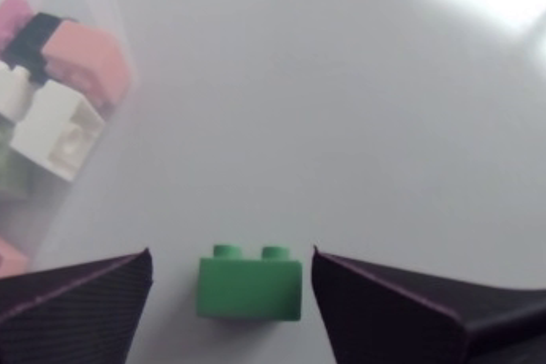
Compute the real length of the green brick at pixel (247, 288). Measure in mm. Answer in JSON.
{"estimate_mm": 31}
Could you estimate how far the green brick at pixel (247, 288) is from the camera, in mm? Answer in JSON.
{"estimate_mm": 103}
